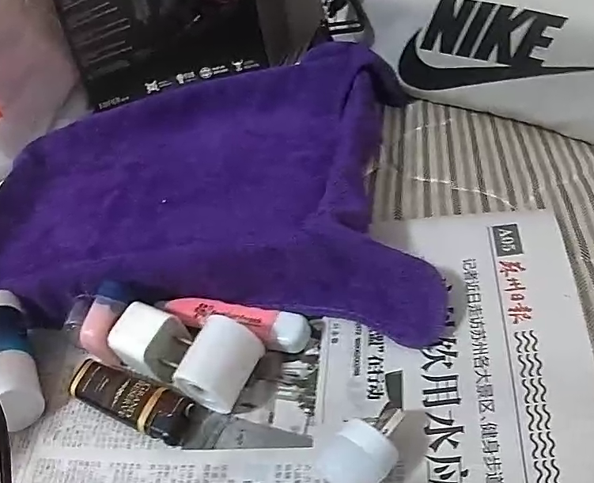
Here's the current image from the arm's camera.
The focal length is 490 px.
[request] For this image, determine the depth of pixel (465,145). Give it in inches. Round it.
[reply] 12 in
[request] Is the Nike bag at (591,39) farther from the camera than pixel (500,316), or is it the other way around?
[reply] The Nike bag at (591,39)
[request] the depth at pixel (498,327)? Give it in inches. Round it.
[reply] 7 in
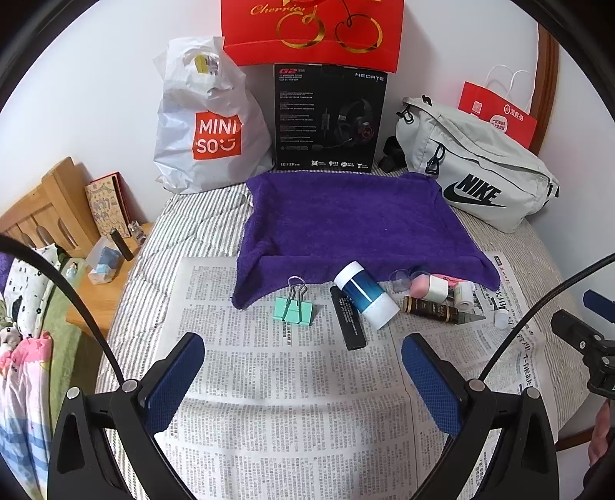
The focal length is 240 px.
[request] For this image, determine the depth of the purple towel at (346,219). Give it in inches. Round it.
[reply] 14 in
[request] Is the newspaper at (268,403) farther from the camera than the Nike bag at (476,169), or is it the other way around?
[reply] The Nike bag
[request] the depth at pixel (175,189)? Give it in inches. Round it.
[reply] 16 in
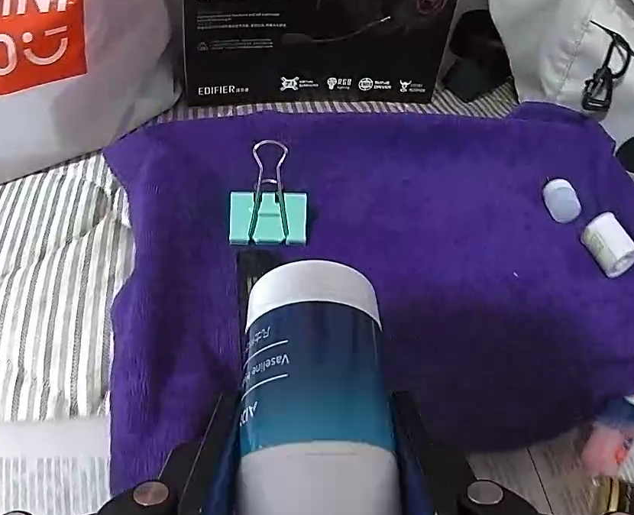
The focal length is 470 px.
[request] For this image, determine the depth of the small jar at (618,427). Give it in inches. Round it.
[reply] 6 in
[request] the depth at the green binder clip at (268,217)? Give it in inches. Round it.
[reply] 10 in
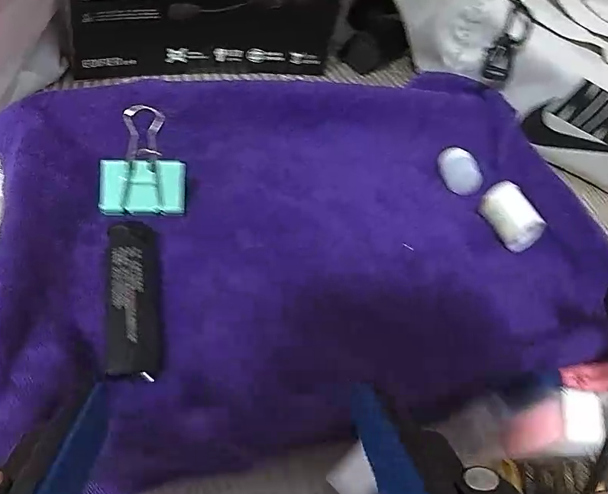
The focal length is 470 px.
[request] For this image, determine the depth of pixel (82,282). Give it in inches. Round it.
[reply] 8 in
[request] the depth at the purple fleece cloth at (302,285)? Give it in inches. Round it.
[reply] 9 in
